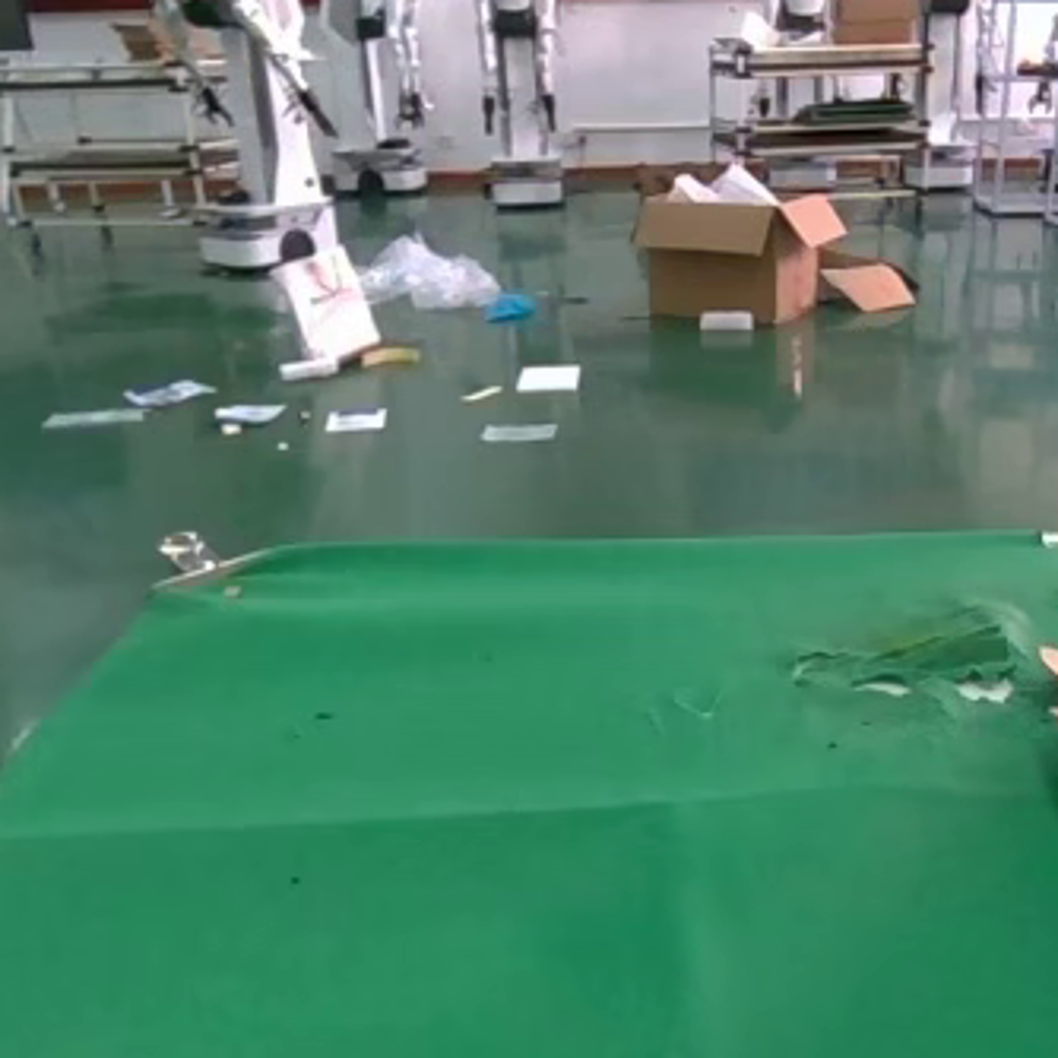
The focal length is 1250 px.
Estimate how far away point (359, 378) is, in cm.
365.1
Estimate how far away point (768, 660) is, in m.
0.636
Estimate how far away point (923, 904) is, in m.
0.458
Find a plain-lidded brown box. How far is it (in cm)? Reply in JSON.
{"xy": [866, 17], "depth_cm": 497.1}
